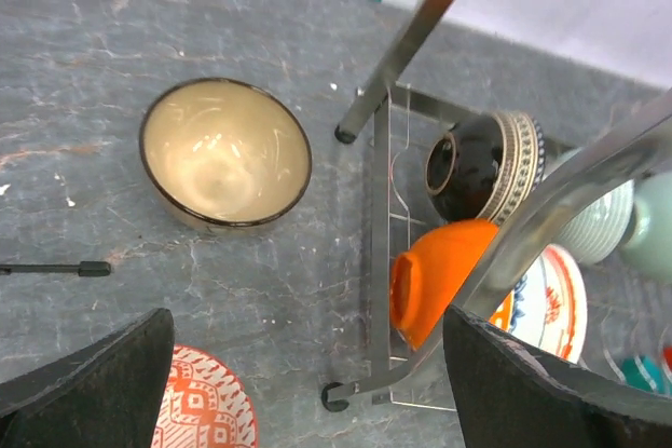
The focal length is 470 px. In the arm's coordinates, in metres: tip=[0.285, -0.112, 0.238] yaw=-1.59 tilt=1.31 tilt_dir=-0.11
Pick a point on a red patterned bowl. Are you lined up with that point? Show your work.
Red patterned bowl: pixel (197, 437)
Spot straight below the gripper: (212, 397)
Offset right in the image ~ -0.006 m
Offset up in the image ~ -0.025 m
Image right, in the arm's axes = (cos(yaw), sin(yaw)) = (cos(-1.59), sin(-1.59)) = (-0.019, -1.000)
Image up, in the arm's axes = (-sin(yaw), cos(yaw)) = (1.000, -0.019)
Move = offset right * image right + offset up * image up = -0.006 * (-0.019, -1.000) + (-0.025) * (1.000, -0.019) = (-0.025, 0.006) m
New position = tip + move = (0.285, -0.112) + (-0.025, 0.006) = (0.260, -0.106) m
Length of the move = sqrt((-0.025)**2 + 0.006**2) = 0.026 m
Lined up (within 0.02 m)? 0.026 >= 0.02, so no
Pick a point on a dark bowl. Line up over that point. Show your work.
Dark bowl: pixel (479, 162)
Spot straight below the gripper: (212, 397)
Offset right in the image ~ 0.178 m
Offset up in the image ~ 0.172 m
Image right, in the arm's axes = (cos(yaw), sin(yaw)) = (cos(-1.59), sin(-1.59)) = (-0.019, -1.000)
Image up, in the arm's axes = (-sin(yaw), cos(yaw)) = (1.000, -0.019)
Move = offset right * image right + offset up * image up = 0.178 * (-0.019, -1.000) + 0.172 * (1.000, -0.019) = (0.169, -0.181) m
New position = tip + move = (0.285, -0.112) + (0.169, -0.181) = (0.454, -0.293) m
Length of the move = sqrt(0.169**2 + (-0.181)**2) = 0.248 m
Lined up to begin with (within 0.02 m)? 0.248 >= 0.02, so no
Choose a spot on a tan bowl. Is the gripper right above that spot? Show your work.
Tan bowl: pixel (227, 154)
Spot straight below the gripper: (212, 397)
Offset right in the image ~ -0.003 m
Offset up in the image ~ 0.204 m
Image right, in the arm's axes = (cos(yaw), sin(yaw)) = (cos(-1.59), sin(-1.59)) = (-0.019, -1.000)
Image up, in the arm's axes = (-sin(yaw), cos(yaw)) = (1.000, -0.019)
Move = offset right * image right + offset up * image up = -0.003 * (-0.019, -1.000) + 0.204 * (1.000, -0.019) = (0.204, -0.001) m
New position = tip + move = (0.285, -0.112) + (0.204, -0.001) = (0.489, -0.113) m
Length of the move = sqrt(0.204**2 + (-0.001)**2) = 0.204 m
Lined up (within 0.02 m)? 0.204 >= 0.02, so no
